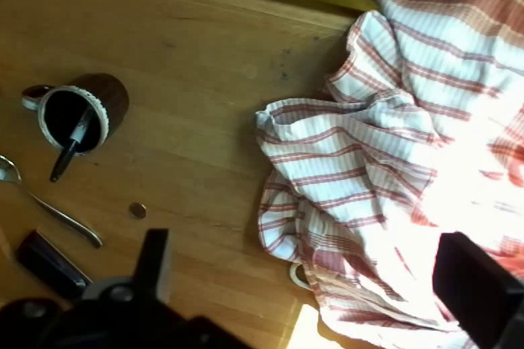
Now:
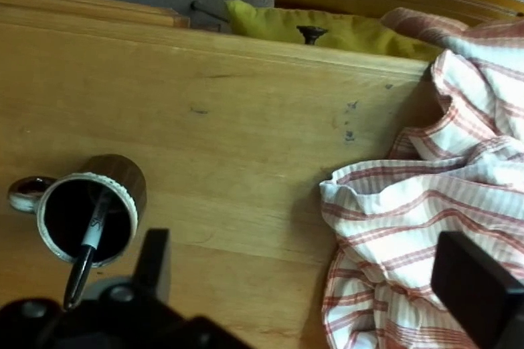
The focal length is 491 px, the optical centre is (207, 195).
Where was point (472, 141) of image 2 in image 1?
[370, 90]
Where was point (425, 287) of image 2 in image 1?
[324, 202]
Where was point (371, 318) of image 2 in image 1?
[293, 224]
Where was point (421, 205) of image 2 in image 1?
[329, 138]
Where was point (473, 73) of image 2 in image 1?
[386, 33]
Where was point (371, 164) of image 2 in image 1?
[297, 100]
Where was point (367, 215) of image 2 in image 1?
[282, 141]
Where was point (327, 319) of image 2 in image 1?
[261, 221]
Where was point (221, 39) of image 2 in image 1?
out of view
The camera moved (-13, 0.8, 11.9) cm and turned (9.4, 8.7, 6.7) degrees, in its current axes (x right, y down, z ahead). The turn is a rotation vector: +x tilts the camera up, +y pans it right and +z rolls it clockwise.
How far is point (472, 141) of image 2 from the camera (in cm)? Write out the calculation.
Same point in image 1: (370, 90)
Lens distortion: small
Corrected for the turn = (370, 90) rotated by (-9.4, -8.7, -6.7) degrees = (280, 161)
Disparity in x = 280 − 472 = -192 px
Pixels from centre = 280 − 207 = 73 px
Depth = (focal length × move right − pixels from centre × move ahead) ÷ disparity = (491 × (-13) − 73 × 11.9) ÷ (-192) = (-6383 − 868.7) ÷ (-192) = -7251.7 ÷ (-192) = 37.8 cm
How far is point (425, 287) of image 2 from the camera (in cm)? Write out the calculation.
Same point in image 1: (324, 202)
Lens distortion: small
Corrected for the turn = (324, 202) rotated by (-9.4, -8.7, -6.7) degrees = (253, 273)
Disparity in x = 253 − 425 = -172 px
Pixels from centre = 253 − 207 = 46 px
Depth = (focal length × move right − pixels from centre × move ahead) ÷ disparity = (491 × (-13) − 46 × 11.9) ÷ (-172) = (-6383 − 547.4) ÷ (-172) = -6930.4 ÷ (-172) = 40.3 cm
